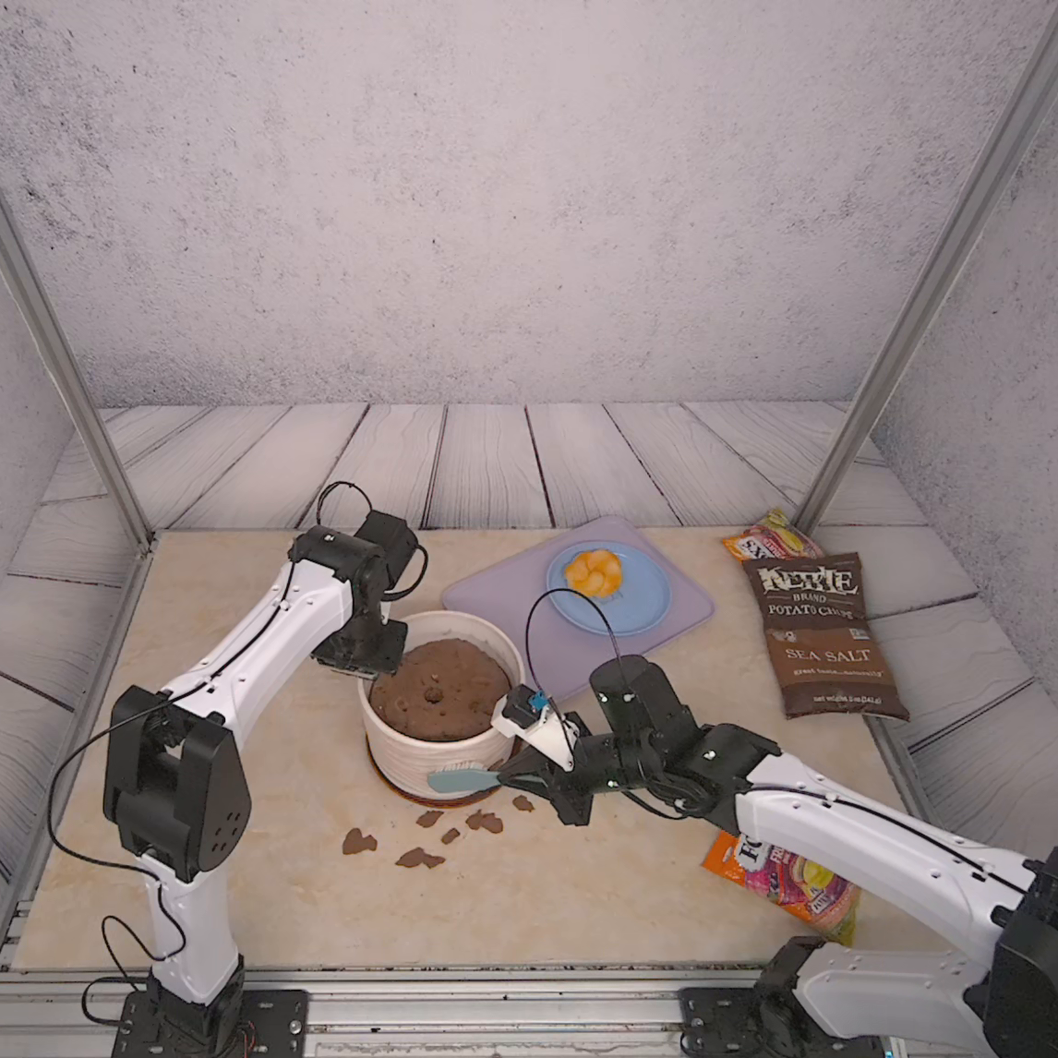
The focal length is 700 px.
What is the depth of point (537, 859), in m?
0.869
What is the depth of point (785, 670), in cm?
102.5
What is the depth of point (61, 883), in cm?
85.0
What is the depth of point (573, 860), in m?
0.866
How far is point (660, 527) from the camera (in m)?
1.261
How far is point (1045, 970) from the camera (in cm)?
39.4
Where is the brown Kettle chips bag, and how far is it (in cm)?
(811, 607), 107.3 cm
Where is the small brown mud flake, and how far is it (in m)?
(415, 856), 0.870 m
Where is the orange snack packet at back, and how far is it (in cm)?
(773, 536), 118.0 cm
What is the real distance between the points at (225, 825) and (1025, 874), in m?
0.532
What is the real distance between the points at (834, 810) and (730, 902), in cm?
38.8
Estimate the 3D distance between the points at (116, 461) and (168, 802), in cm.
79.8
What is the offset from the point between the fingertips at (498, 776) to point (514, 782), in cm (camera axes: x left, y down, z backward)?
-1.7, 0.2, 1.4
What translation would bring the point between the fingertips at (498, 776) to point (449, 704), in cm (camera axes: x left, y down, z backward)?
5.2, -6.0, -11.1
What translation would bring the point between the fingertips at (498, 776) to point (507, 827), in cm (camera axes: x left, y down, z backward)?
-2.3, 10.0, -12.5
